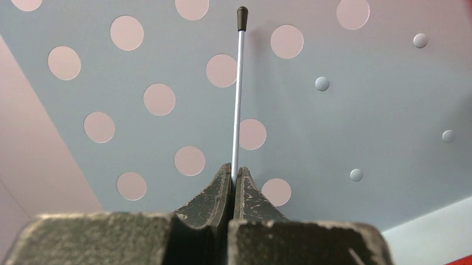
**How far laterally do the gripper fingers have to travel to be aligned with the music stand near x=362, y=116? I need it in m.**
Probably 0.081 m right.

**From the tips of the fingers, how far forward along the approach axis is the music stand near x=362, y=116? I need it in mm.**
Around 36 mm forward.

